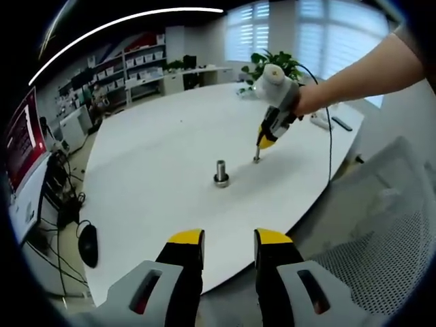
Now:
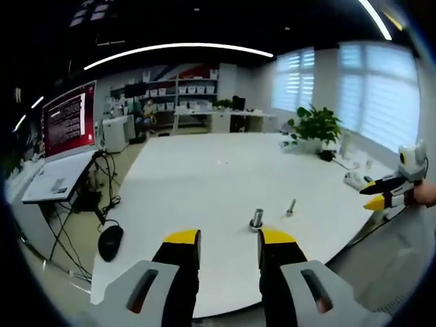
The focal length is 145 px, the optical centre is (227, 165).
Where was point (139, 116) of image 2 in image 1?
[91, 103]
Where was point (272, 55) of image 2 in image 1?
[222, 10]
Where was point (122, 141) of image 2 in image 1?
[81, 135]
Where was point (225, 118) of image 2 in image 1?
[177, 79]
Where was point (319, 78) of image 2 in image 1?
[275, 27]
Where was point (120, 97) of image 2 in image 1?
[69, 92]
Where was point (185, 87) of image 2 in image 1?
[132, 59]
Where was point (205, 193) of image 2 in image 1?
[163, 157]
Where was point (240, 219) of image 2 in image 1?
[204, 174]
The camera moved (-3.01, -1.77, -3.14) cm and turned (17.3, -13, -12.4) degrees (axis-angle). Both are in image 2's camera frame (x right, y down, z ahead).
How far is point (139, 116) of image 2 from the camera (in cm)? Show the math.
Match in image 1: (91, 103)
Lens distortion: too large to triangulate
Estimated depth: about 359.2 cm
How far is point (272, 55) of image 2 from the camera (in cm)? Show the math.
Match in image 1: (222, 10)
Lens distortion: too large to triangulate
Estimated depth: about 364.9 cm
